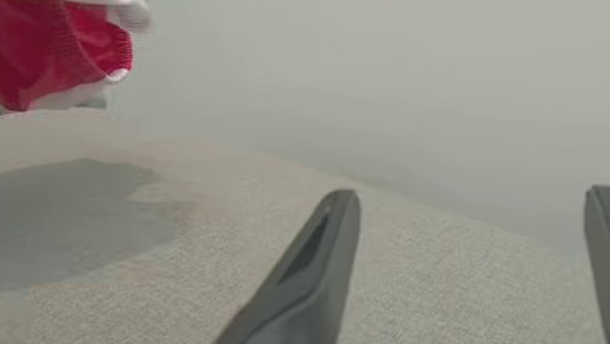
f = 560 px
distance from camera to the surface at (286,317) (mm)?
80 mm

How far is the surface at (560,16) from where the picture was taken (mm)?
550 mm

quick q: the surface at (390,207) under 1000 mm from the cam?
Yes

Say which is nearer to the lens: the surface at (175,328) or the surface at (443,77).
The surface at (175,328)

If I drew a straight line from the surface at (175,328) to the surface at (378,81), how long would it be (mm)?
497 mm

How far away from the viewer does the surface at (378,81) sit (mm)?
726 mm

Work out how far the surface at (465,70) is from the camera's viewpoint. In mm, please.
642 mm

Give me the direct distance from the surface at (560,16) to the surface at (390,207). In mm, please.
310 mm

